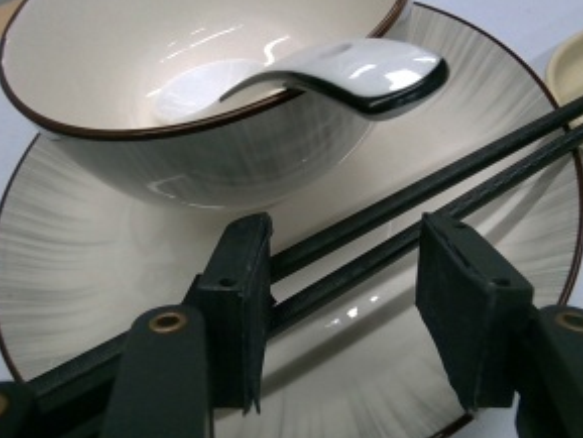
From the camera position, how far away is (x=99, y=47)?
145 millimetres

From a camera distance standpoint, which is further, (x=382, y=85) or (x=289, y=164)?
(x=289, y=164)

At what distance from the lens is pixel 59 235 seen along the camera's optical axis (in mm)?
156

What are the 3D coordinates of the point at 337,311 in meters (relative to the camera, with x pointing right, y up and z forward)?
(0.014, -0.028, 0.133)

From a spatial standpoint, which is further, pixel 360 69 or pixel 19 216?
pixel 19 216

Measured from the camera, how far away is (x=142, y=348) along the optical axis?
0.061 m

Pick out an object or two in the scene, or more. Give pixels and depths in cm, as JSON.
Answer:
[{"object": "plate", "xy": [73, 275], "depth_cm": 14.8}]

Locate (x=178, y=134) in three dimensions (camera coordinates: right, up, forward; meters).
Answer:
(-0.023, 0.017, 0.090)

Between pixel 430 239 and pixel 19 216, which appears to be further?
pixel 19 216

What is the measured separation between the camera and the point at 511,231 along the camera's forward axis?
13.0 cm

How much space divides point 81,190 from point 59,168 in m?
0.011

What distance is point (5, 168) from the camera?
0.204 meters

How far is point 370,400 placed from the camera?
110 millimetres

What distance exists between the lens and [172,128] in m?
0.090

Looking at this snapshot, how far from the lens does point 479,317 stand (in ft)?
0.223

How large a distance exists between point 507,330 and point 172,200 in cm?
8.5

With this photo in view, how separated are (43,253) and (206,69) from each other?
8.7 centimetres

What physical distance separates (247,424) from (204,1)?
0.144 m
